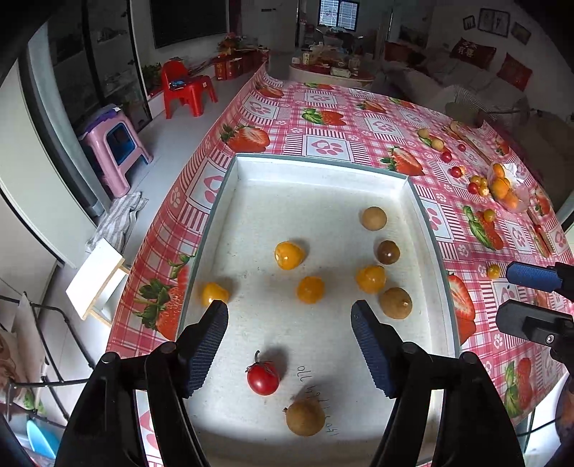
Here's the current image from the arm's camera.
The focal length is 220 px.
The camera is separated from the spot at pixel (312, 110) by 0.397 metres.
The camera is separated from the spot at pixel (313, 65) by 1.347 metres.
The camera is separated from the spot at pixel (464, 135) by 0.437 metres.
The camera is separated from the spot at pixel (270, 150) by 0.299 metres.
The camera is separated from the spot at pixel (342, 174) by 0.241 metres.
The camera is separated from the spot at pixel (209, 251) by 0.177 metres.
